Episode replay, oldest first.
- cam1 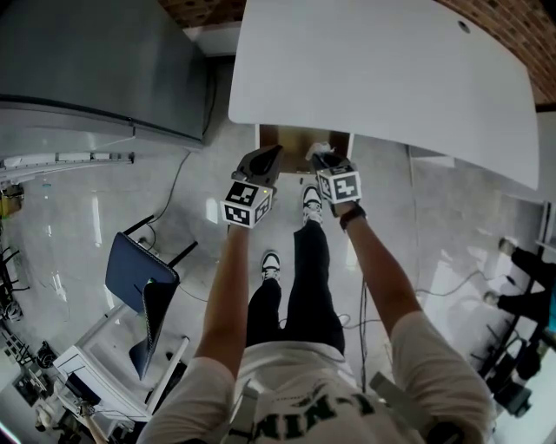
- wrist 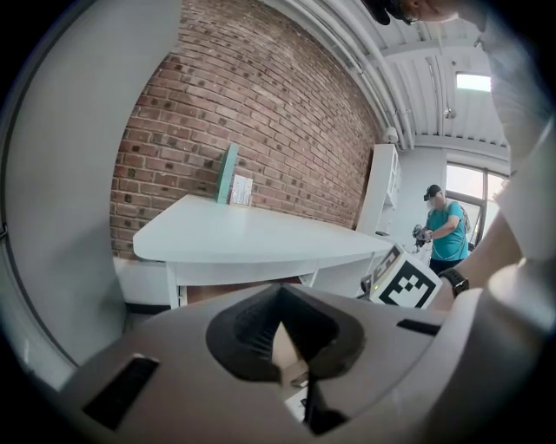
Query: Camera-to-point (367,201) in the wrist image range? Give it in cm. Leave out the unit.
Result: 140.1
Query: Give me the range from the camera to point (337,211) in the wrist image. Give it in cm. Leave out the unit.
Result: 125.6
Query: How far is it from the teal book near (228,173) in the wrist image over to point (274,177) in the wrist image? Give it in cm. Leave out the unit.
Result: 35.2
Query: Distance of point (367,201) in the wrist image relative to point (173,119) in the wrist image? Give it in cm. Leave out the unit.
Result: 186.8
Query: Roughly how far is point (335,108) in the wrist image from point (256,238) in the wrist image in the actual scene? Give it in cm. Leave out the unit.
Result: 137.5
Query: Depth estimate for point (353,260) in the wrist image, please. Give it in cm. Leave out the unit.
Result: 41.2
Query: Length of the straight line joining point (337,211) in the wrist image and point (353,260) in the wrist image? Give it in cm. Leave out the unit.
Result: 94.1
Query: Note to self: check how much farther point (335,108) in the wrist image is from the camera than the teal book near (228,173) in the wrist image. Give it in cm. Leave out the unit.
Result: 40.7
